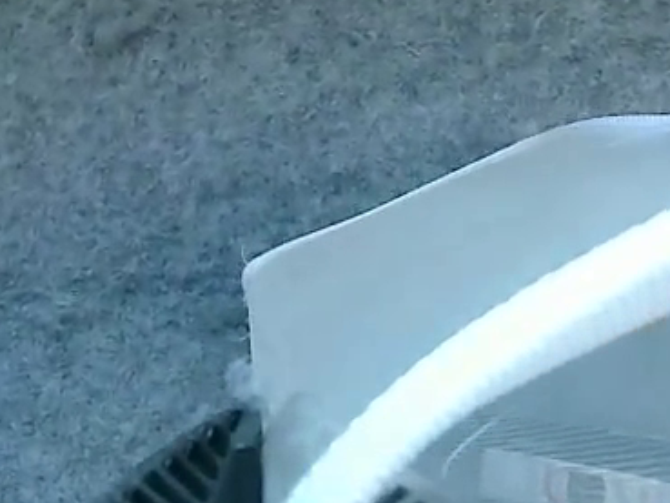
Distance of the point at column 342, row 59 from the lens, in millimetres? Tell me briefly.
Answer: The point at column 342, row 59 sits 324 millimetres from the camera.
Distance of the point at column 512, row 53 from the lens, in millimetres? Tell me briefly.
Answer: The point at column 512, row 53 sits 318 millimetres from the camera.
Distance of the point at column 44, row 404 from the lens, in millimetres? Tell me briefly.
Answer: The point at column 44, row 404 sits 292 millimetres from the camera.
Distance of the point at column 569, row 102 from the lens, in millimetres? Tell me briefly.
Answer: The point at column 569, row 102 sits 310 millimetres from the camera.
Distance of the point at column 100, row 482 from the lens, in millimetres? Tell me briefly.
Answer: The point at column 100, row 482 sits 281 millimetres from the camera.
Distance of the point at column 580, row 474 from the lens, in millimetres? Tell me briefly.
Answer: The point at column 580, row 474 sits 240 millimetres from the camera.
